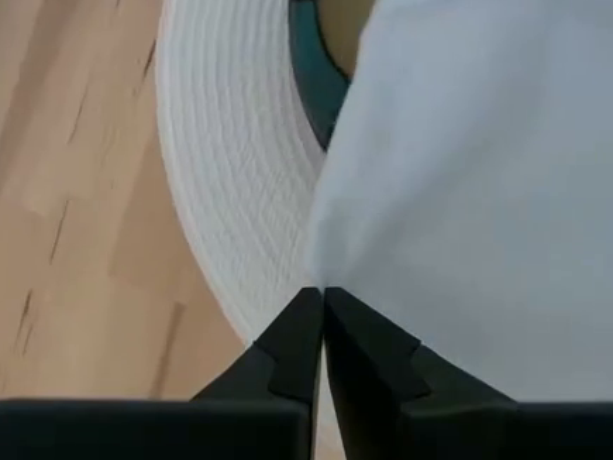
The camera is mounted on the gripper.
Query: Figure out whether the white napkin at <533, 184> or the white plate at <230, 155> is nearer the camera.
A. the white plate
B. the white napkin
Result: B. the white napkin
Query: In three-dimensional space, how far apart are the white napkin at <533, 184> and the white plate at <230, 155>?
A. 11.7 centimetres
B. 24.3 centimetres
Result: A. 11.7 centimetres
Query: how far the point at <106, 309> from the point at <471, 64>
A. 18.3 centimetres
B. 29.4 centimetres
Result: A. 18.3 centimetres
